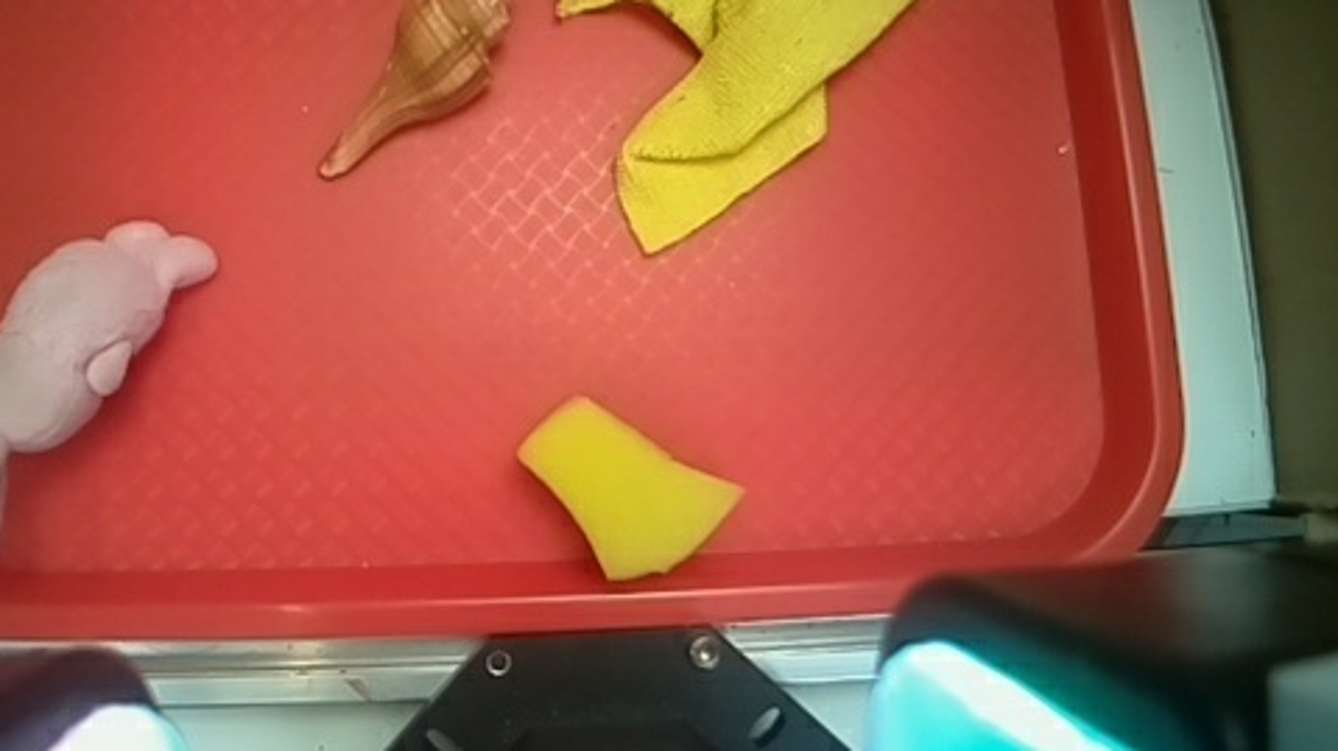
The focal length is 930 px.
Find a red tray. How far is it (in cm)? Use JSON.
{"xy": [1060, 442], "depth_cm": 31.1}
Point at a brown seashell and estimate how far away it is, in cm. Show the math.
Position in the image: (431, 62)
Endpoints: (388, 53), (477, 99)
Size in pixels = √((477 - 388)² + (99 - 53)²) = 100 px
True size ≈ 3.2 cm
Distance = focal length · true size / size in pixels = 930 · 3.2 / 100 = 29.8 cm
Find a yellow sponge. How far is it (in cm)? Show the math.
Position in the image: (627, 484)
Endpoints: (521, 444), (700, 548)
Size in pixels = √((700 - 521)² + (548 - 444)²) = 207 px
True size ≈ 6.0 cm
Distance = focal length · true size / size in pixels = 930 · 6.0 / 207 = 27.0 cm
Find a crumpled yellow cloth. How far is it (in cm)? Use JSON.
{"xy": [766, 23], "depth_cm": 30.3}
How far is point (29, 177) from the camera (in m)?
0.30
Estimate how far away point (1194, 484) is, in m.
0.33
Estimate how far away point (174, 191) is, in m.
0.30
